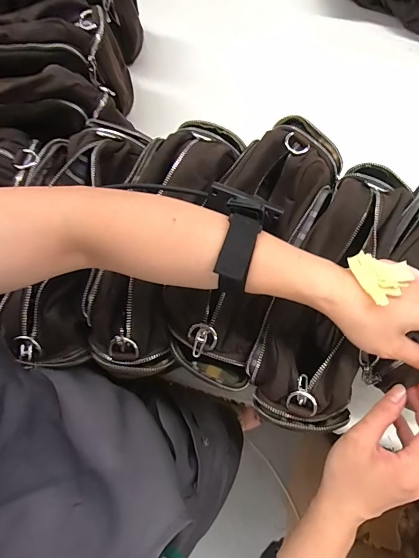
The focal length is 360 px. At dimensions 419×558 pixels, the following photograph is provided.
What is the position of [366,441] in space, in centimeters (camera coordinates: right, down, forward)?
(13.2, 13.4, 28.0)

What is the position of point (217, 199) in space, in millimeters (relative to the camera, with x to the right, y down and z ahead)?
(11, -71, 312)

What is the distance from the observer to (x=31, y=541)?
22.3 centimetres

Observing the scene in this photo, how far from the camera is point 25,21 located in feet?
1.572

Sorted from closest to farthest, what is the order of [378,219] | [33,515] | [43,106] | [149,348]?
[33,515] < [378,219] < [149,348] < [43,106]

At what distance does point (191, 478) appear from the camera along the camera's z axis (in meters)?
0.430

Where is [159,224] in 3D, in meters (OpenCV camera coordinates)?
(-0.031, -0.039, 0.256)

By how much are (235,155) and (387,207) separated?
17.2 centimetres

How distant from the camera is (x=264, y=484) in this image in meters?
1.063

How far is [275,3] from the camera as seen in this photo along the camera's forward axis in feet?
1.815

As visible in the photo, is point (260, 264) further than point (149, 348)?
No

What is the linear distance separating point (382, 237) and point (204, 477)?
0.356 metres

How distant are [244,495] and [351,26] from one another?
1190mm

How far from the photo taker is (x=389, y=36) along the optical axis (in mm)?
533

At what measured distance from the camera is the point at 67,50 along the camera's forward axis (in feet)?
1.571

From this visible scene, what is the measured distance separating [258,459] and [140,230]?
1.057 meters

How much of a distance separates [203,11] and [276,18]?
0.402 ft

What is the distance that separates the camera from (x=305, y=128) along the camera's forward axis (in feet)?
1.335

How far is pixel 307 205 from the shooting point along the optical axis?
1.202 ft

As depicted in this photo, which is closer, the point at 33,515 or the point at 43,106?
the point at 33,515

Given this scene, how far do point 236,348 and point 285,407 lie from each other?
0.071 meters

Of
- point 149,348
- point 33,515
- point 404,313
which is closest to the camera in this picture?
point 33,515
